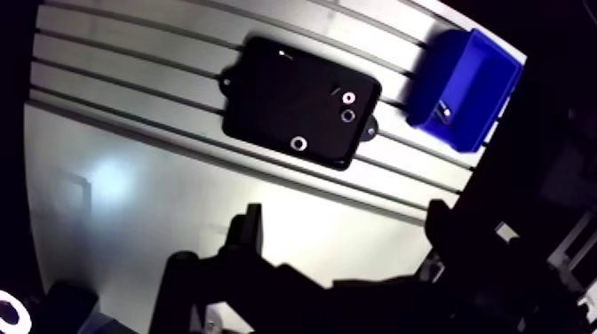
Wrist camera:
> Find the depth of the point at 51,65. A rough figure will do. Spell it out.
forty-six centimetres
> Where along the depth axis is the flat black tray seen at 266,97, counting from the camera? A rough figure will do. Spell it out.
forty-eight centimetres
> How far is the slotted aluminium tabletop seen at 107,178 from me, looking through this camera? A rough figure will do. Spell it out.
fifty-three centimetres
> Depth estimate for the point at 415,178, please. A rough figure will do. Spell it out.
fifty-five centimetres
> Depth order question: does the point at 286,153 come after the point at 152,266 going away from the camera? (Y/N)
N
> Measure how far the flat black tray seen at 266,97 and the slotted aluminium tabletop seen at 107,178 are from each other. A rough figure will do. Spell it out.
thirty-one centimetres
